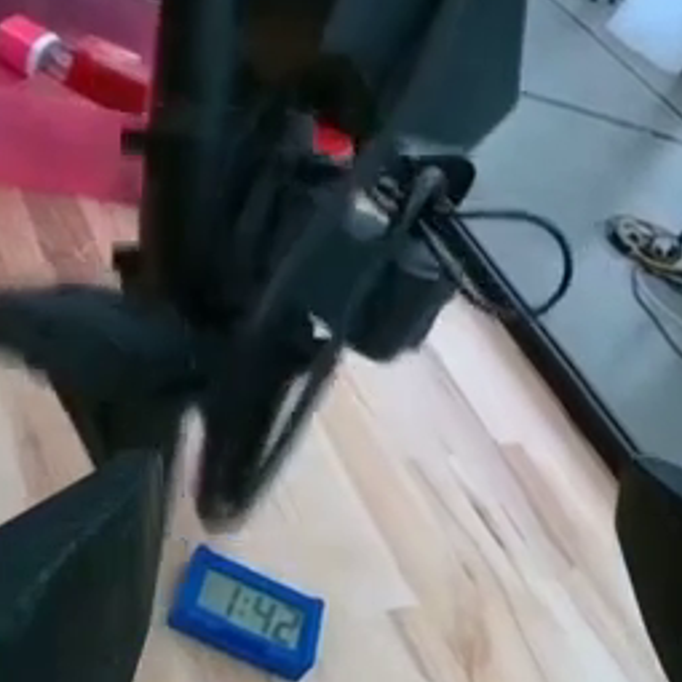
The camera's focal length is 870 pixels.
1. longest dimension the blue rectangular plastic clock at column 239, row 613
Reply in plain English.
Around 6.2 cm long.
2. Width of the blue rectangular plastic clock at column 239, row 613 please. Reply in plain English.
Around 3.4 cm, I'd say.
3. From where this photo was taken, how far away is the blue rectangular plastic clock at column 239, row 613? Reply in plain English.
35.6 cm.
